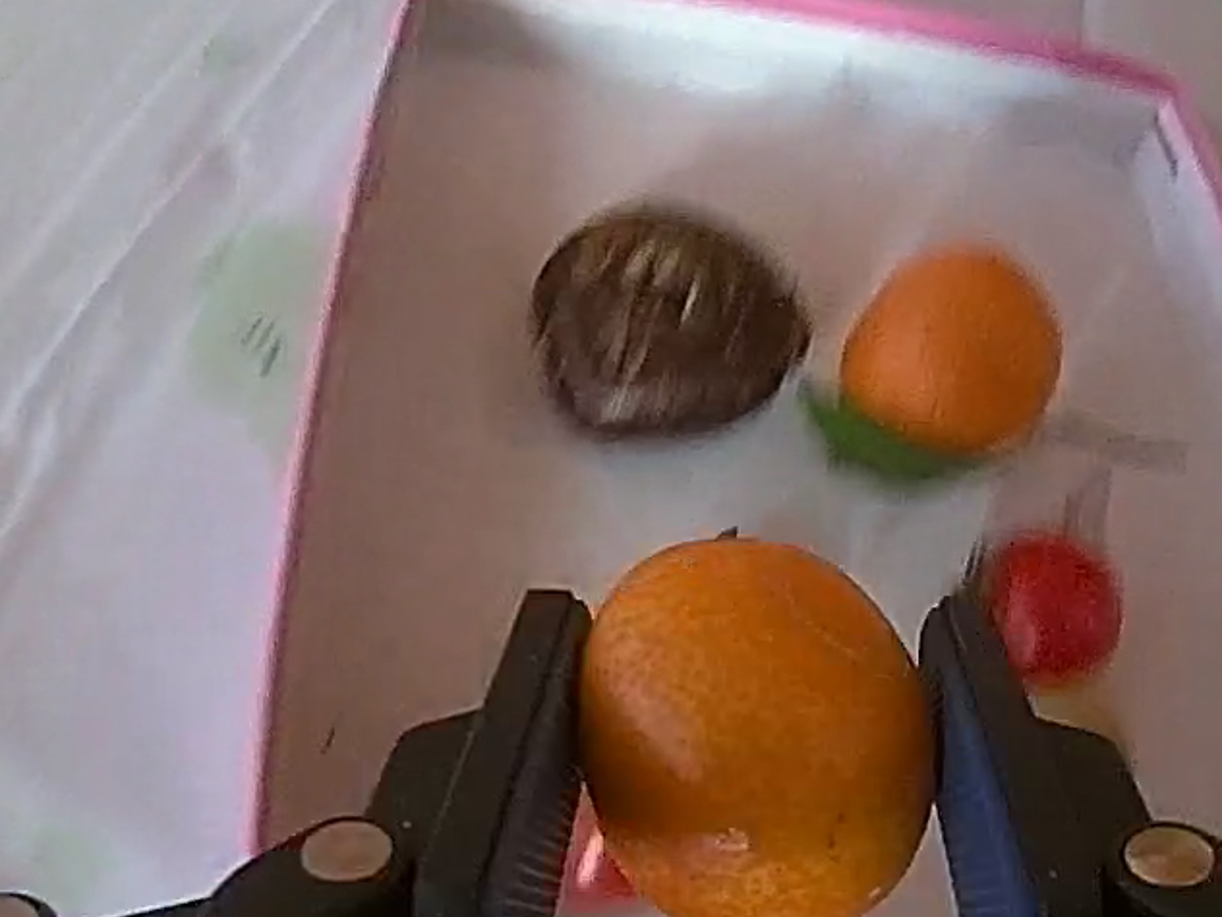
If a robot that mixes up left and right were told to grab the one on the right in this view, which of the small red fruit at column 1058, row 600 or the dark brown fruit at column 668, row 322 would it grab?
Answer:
the dark brown fruit
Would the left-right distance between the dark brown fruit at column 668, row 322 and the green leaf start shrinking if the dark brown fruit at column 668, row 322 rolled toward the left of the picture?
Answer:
no
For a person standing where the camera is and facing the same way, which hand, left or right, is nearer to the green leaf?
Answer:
right
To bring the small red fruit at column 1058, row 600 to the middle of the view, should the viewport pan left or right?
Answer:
right
